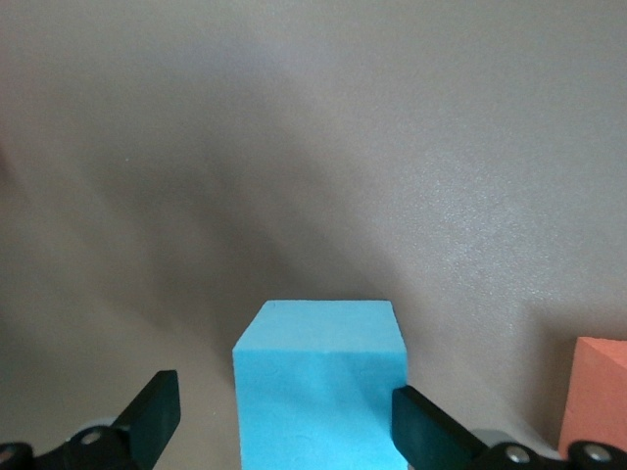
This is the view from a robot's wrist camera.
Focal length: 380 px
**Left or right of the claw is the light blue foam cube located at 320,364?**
right

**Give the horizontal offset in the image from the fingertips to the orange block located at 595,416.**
right by 128 mm

